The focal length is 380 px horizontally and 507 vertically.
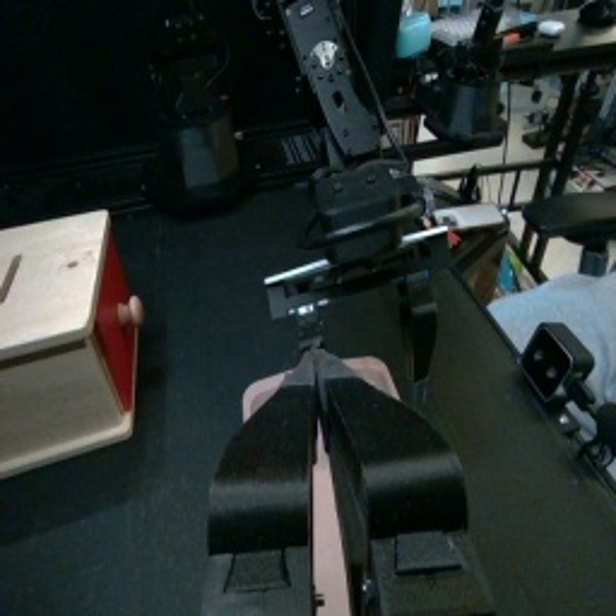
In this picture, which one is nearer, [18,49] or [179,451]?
[179,451]

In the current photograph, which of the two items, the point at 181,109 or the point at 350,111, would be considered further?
the point at 181,109

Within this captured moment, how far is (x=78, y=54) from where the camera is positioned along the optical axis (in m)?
0.662

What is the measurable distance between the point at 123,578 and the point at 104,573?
1.7 centimetres

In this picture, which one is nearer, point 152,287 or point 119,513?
point 119,513

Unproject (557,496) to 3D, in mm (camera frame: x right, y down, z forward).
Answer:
(217, 123, 327)

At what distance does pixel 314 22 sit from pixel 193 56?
0.344 meters

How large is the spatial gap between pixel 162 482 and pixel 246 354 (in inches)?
5.50

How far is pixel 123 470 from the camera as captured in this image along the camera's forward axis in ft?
1.175

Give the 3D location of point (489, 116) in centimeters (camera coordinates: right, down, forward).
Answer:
(27.7, -22.4, 57.4)

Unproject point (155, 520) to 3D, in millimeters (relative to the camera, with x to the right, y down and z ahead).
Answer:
(-135, 138, 328)

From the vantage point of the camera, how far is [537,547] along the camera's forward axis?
0.303m

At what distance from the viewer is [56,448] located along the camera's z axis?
0.363 meters

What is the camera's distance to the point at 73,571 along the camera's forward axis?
0.997 feet

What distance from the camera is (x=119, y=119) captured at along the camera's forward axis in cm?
72.4

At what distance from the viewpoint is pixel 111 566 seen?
1.001 ft

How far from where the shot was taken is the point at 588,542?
0.304 m

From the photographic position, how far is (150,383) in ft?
1.383

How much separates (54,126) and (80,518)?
0.615m

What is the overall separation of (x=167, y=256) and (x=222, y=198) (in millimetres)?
122

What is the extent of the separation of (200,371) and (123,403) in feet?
0.274
